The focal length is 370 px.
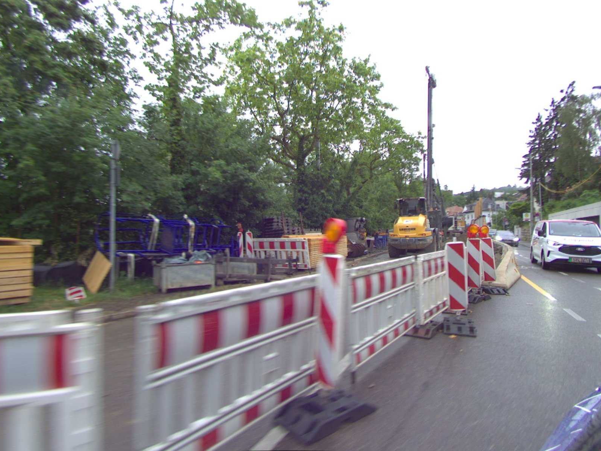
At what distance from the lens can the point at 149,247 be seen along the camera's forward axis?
8.77 meters

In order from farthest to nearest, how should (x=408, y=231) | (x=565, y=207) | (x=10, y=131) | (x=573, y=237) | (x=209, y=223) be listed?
(x=565, y=207)
(x=408, y=231)
(x=573, y=237)
(x=209, y=223)
(x=10, y=131)

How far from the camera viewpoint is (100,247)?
840 cm

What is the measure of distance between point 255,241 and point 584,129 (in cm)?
4442

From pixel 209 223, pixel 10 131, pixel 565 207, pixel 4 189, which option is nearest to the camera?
pixel 10 131

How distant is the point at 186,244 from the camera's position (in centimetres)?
959

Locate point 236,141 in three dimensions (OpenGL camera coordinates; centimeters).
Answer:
(-195, 243, -1113)

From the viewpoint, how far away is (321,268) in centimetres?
1302

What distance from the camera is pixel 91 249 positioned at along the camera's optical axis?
29.3 feet

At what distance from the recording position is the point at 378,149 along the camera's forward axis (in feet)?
94.7

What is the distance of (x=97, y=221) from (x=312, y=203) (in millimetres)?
13778

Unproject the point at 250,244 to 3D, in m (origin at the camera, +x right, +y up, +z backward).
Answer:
(-1.65, -0.60, -12.20)

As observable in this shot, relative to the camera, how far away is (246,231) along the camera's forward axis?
43.1 ft

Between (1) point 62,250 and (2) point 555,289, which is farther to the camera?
(2) point 555,289

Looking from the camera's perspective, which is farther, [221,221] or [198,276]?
[221,221]

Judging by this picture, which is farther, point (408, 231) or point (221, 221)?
point (408, 231)

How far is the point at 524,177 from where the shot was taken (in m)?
57.8

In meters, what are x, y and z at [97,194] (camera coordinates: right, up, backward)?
(-4.69, 0.69, -8.42)

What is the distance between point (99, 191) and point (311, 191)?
48.7 feet

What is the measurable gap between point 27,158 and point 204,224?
4.12 meters

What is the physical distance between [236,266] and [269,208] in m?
6.16

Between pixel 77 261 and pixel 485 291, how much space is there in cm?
954

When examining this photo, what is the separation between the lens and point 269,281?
9.07 m
